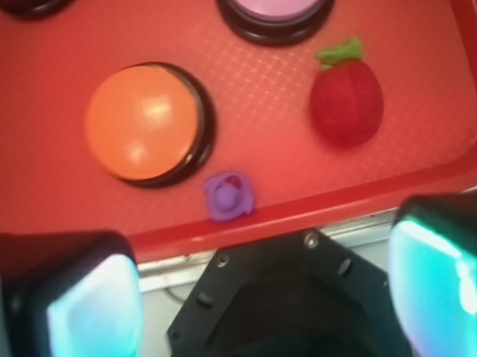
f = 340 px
Judging by the image, how wide do you think the orange button located at (143, 112) is? 7.5 centimetres
How far from the camera would you say the orange button located at (143, 112) is? 21.1 centimetres
